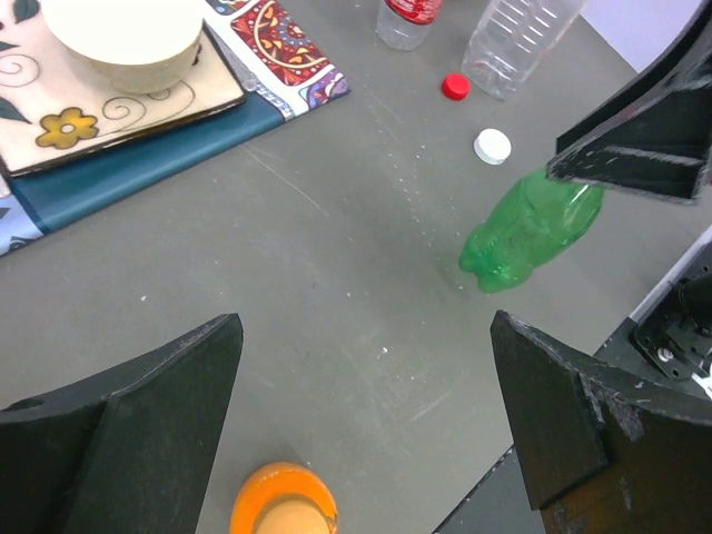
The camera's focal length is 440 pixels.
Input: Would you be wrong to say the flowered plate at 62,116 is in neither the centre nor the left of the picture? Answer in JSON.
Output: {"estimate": "yes"}
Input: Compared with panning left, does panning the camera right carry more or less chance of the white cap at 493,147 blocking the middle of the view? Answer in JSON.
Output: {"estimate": "more"}
